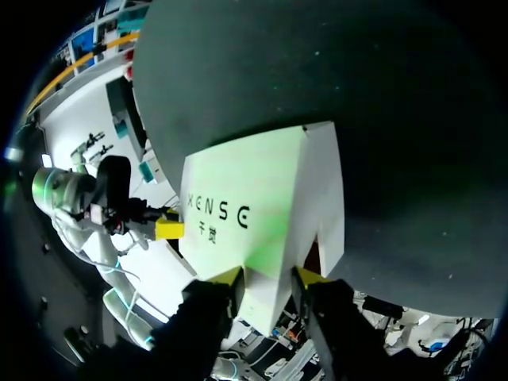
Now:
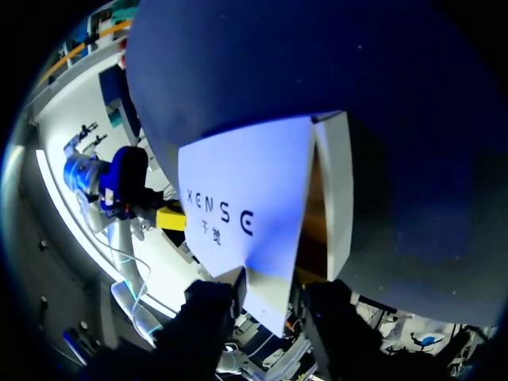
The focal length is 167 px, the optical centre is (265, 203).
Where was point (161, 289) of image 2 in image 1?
[165, 300]
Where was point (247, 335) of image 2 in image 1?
[251, 347]
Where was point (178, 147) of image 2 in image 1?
[184, 156]
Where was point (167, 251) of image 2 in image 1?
[172, 262]
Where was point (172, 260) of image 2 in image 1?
[177, 271]
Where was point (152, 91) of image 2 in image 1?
[159, 103]
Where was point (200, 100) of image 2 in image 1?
[202, 111]
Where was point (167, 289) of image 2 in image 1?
[171, 300]
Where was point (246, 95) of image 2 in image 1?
[239, 105]
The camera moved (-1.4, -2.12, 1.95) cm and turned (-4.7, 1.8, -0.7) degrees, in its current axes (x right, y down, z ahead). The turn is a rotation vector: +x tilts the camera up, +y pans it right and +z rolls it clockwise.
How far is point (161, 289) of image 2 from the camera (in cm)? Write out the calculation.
Match in image 1: (165, 300)
Lens distortion: too large to triangulate
Estimated depth ≈ 274.3 cm
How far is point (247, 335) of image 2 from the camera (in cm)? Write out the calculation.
Match in image 1: (251, 347)
Lens distortion: too large to triangulate
Estimated depth ≈ 460.3 cm
